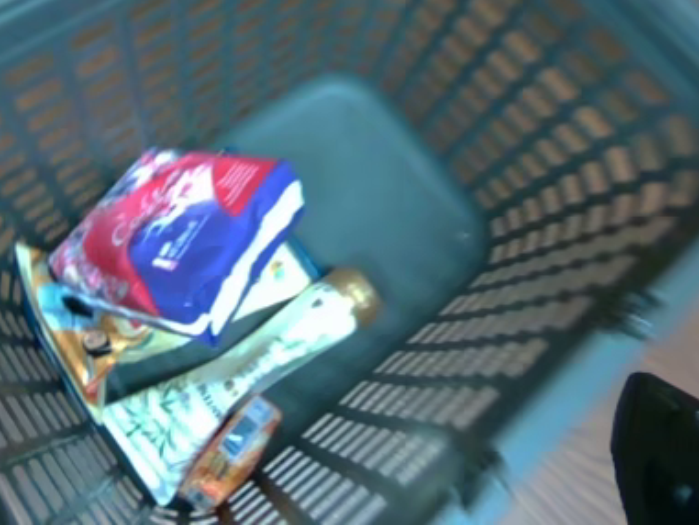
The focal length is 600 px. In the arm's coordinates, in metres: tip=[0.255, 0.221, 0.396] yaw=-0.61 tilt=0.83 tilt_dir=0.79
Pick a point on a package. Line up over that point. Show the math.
Package: pixel (164, 256)
Spot straight below the gripper: (199, 415)
Error right in the image ≈ -0.030 m
Error up in the image ≈ 0.091 m
Image right, in the arm's axes = (cos(yaw), sin(yaw)) = (cos(-0.61), sin(-0.61)) = (0.820, -0.573)
Image up, in the arm's axes = (-sin(yaw), cos(yaw)) = (0.573, 0.820)
Move = error right · image right + error up · image up = -0.030 · (0.820, -0.573) + 0.091 · (0.573, 0.820) = (0.028, 0.092) m
Goal = tip + move = (0.255, 0.221) + (0.028, 0.092) = (0.283, 0.313) m
Distance to move = √(0.028² + 0.092²) = 0.096 m
Already lined up (within 0.02 m)? 0.096 ≥ 0.02, so no
